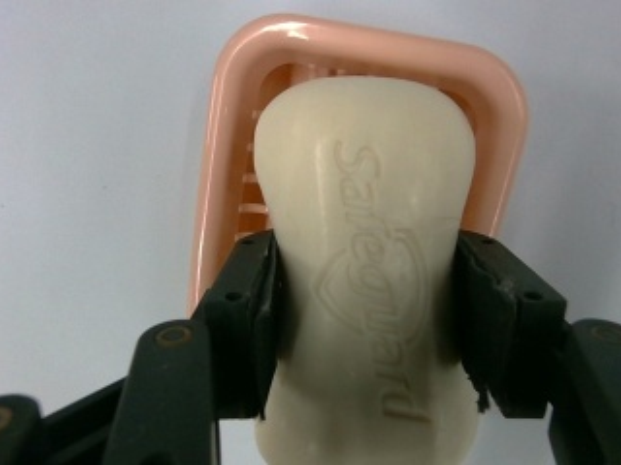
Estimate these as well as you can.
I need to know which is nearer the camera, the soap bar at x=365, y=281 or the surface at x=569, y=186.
The soap bar at x=365, y=281.
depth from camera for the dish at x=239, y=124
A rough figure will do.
12cm.
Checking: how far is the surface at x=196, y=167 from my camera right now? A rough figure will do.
16cm.
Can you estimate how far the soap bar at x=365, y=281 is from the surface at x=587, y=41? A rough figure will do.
11cm.
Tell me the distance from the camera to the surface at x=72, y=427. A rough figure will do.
6cm.
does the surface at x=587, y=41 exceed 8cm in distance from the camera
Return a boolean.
True
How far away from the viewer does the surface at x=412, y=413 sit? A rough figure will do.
8cm.
